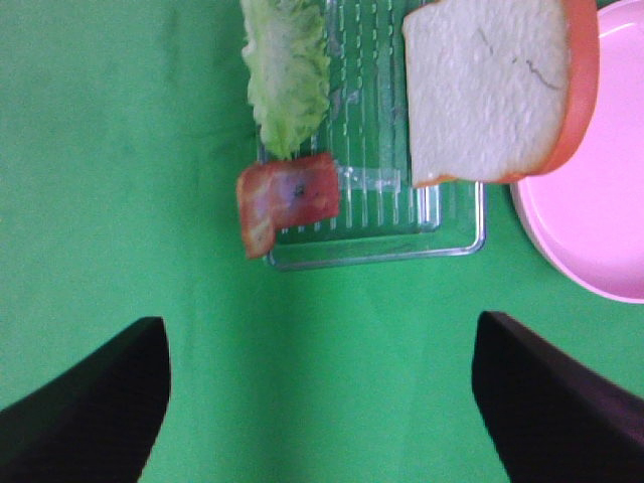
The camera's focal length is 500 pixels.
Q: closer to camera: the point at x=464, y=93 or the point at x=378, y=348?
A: the point at x=464, y=93
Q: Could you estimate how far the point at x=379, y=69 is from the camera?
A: approximately 13.0 inches
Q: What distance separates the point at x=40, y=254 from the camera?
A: approximately 11.8 inches
